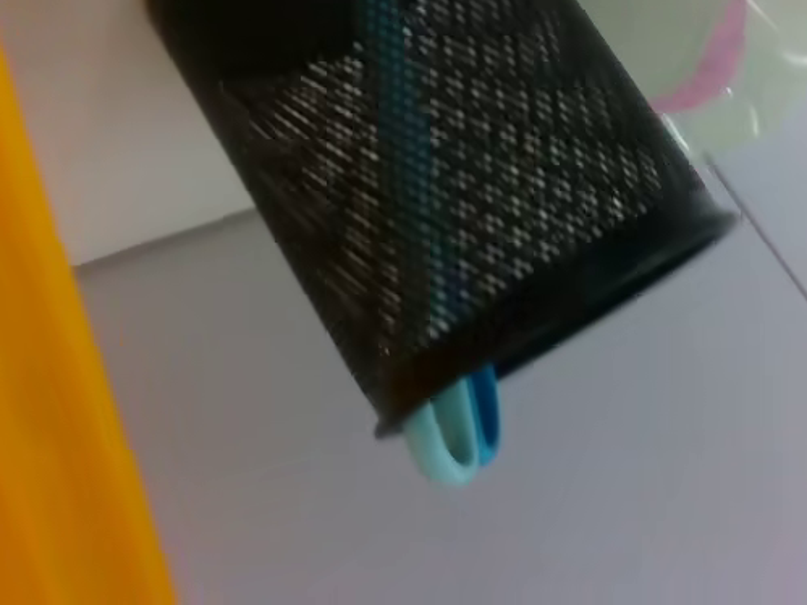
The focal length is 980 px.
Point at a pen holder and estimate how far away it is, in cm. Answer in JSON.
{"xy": [432, 167], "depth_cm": 17.3}
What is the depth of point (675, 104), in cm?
32.2
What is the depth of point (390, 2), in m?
0.180
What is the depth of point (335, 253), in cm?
17.8
